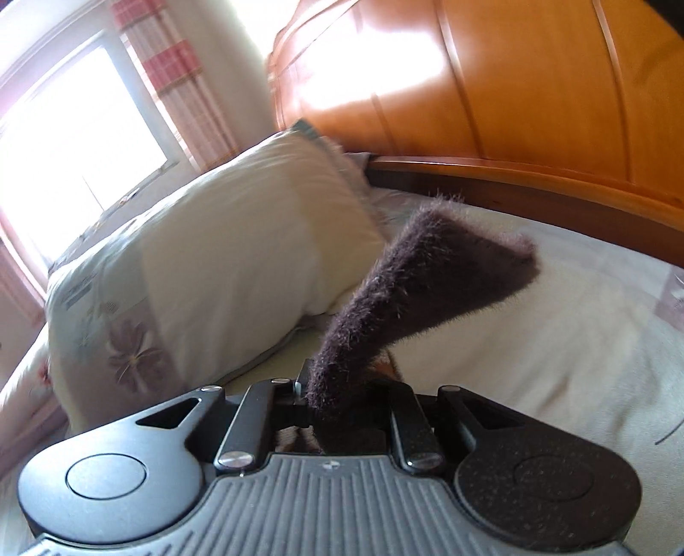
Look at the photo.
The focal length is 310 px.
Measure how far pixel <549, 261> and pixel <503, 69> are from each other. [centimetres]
Approx. 24 cm
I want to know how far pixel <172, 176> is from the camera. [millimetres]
Approx. 2029 mm
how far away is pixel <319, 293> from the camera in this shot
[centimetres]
Approx. 39 cm
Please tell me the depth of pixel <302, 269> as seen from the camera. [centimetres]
Approx. 38 cm
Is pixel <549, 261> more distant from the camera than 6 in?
Yes
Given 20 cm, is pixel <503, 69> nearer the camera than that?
No
